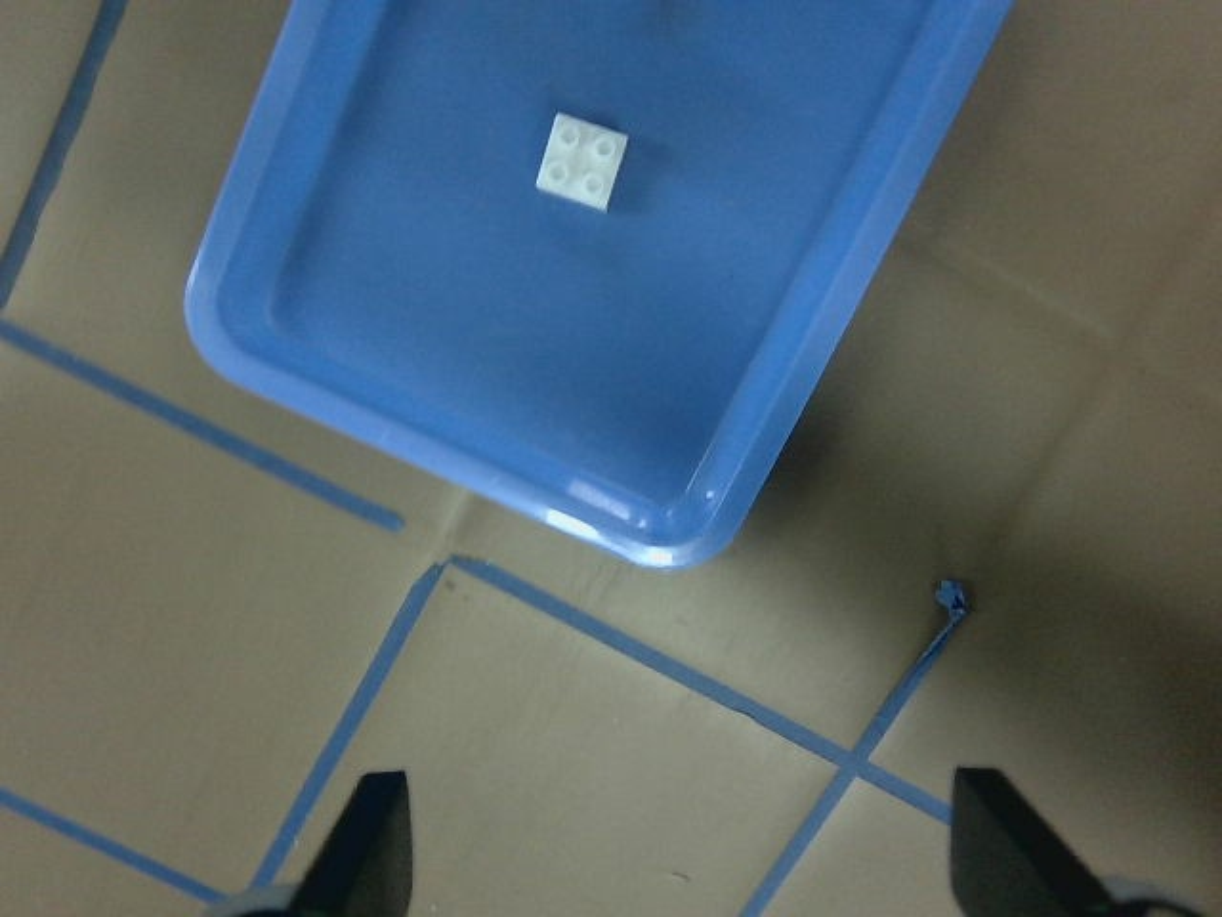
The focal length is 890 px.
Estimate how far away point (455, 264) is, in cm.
40.7
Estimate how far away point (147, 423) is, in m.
0.424
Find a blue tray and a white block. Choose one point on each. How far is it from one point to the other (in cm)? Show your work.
Blue tray: at (608, 371), depth ≈ 41.7 cm
White block: at (583, 153), depth ≈ 37.8 cm
Difference across the image ≈ 8.9 cm
Depth difference = 41.7 - 37.8 = 3.9 cm
Distance = sqrt(difference across the image^2 + depth difference^2) = sqrt(8.9^2 + 3.9^2) = 9.7 cm
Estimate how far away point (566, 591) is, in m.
0.441
